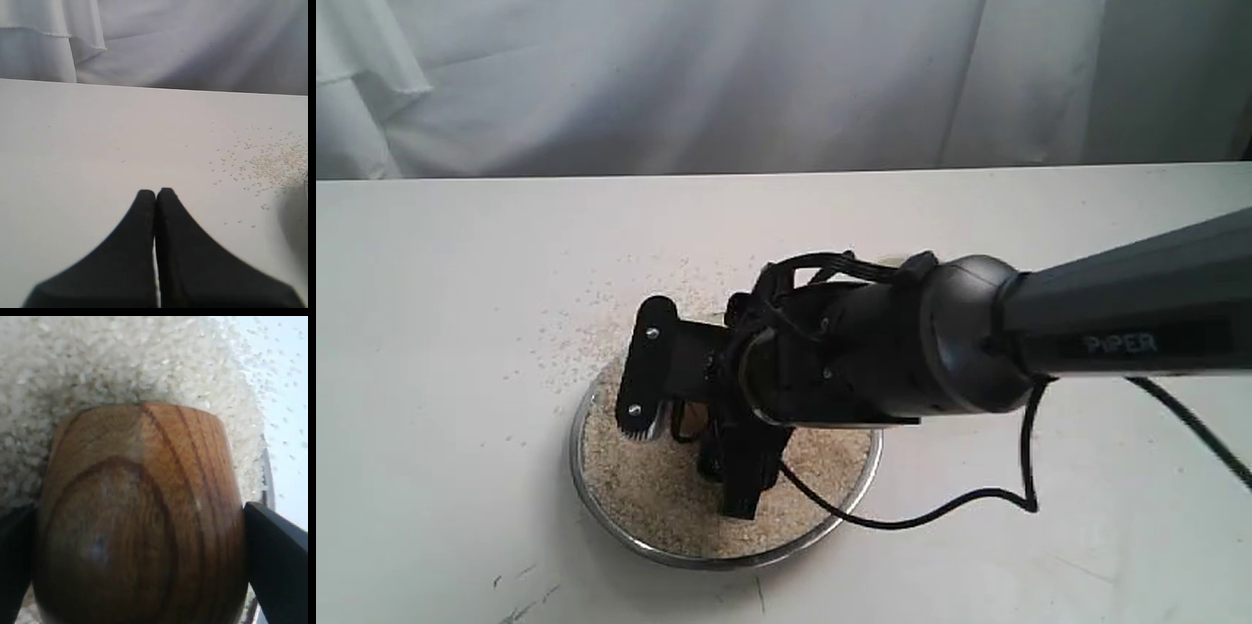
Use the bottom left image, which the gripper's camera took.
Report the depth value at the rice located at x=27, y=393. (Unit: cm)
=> approximately 10.5 cm
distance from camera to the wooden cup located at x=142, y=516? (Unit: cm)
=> approximately 8.1 cm
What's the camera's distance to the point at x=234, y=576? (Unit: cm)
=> approximately 9.2 cm
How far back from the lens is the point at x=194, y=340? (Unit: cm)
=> approximately 14.9 cm
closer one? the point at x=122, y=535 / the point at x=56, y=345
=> the point at x=122, y=535
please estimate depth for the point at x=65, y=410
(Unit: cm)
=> approximately 11.3 cm
